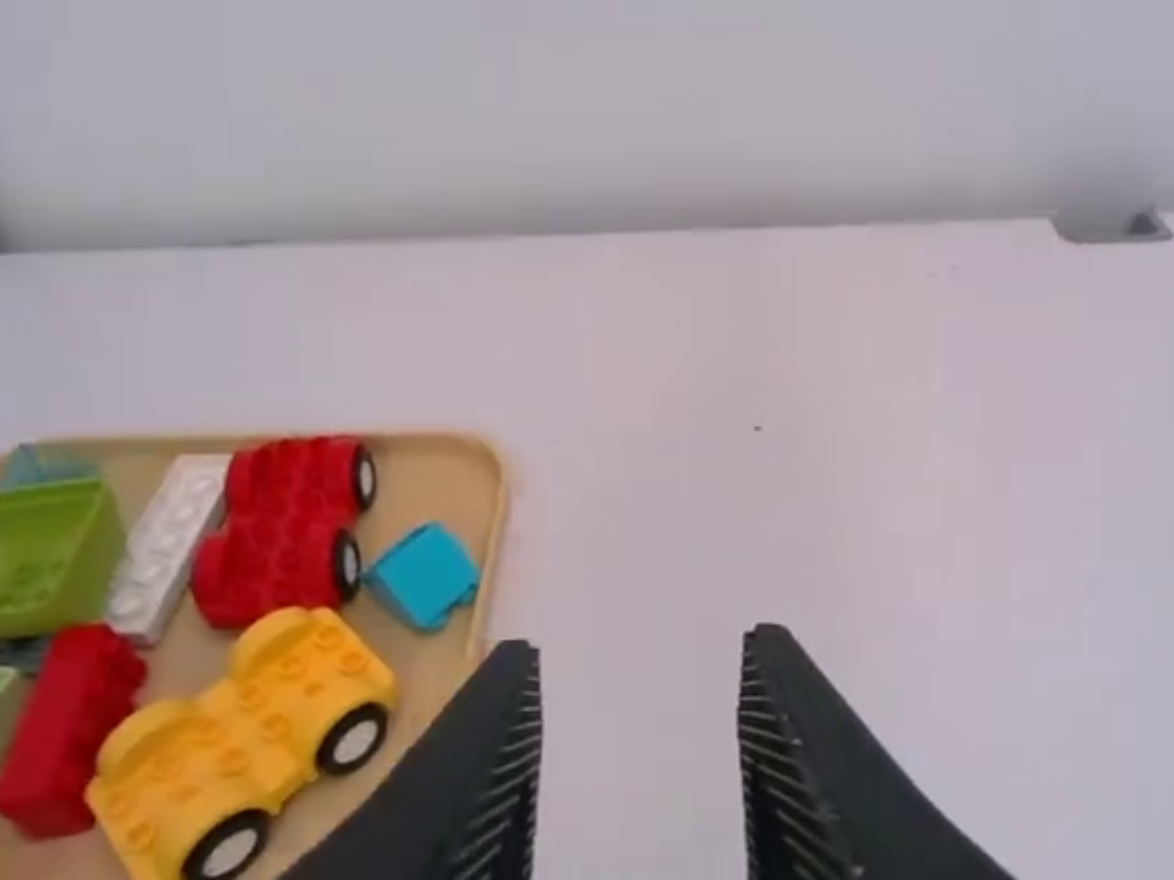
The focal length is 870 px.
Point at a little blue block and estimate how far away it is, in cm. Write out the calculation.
Pixel: (425, 576)
Endpoints: (391, 613), (462, 542)
Span in the image = sqrt((462 - 391)^2 + (613 - 542)^2) = 100 px
True span ≈ 3.8 cm
Distance = focal length * true span / span in the image = 870 * 3.8 / 100 = 33.1 cm
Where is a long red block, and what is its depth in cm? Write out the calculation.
Pixel: (70, 734)
Endpoints: (20, 715), (100, 742)
Span in the image = sqrt((100 - 20)^2 + (742 - 715)^2) = 84 px
True span ≈ 2.9 cm
Distance = focal length * true span / span in the image = 870 * 2.9 / 84 = 30.0 cm
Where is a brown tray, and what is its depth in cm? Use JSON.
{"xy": [443, 478], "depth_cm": 41.0}
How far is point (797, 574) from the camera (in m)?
0.36
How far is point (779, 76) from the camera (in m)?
0.52
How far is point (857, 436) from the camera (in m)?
0.42
